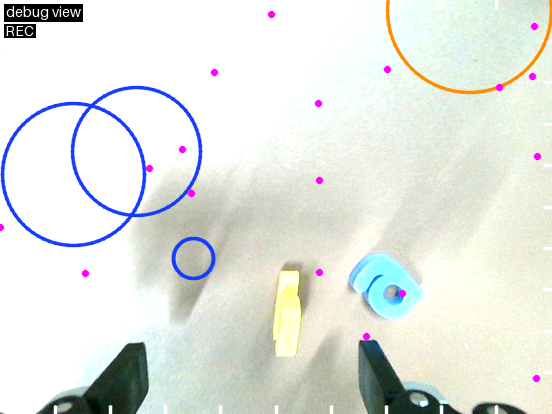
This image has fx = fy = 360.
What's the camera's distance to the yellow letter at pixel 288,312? 0.157 m
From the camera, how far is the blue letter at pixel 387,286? 0.180 m
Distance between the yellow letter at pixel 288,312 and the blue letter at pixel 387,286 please 0.055 m
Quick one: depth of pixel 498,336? 0.191 m
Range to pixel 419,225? 0.178 m
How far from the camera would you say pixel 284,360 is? 0.182 m
